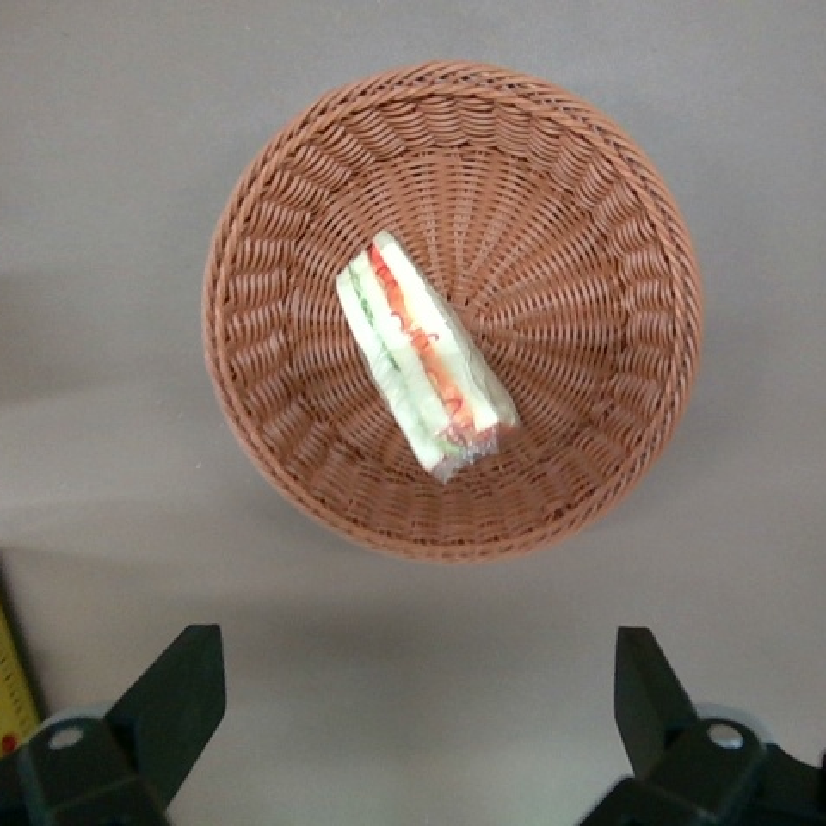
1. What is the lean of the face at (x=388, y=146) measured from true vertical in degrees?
~29 degrees
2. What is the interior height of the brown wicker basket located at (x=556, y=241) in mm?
~43 millimeters
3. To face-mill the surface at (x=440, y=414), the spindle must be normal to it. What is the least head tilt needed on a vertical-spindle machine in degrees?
~36 degrees
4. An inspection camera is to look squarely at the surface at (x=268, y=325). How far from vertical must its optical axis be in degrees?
~60 degrees
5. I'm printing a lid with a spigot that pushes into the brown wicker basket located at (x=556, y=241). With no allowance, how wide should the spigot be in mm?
~274 millimeters
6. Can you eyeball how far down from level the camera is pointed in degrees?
~73 degrees
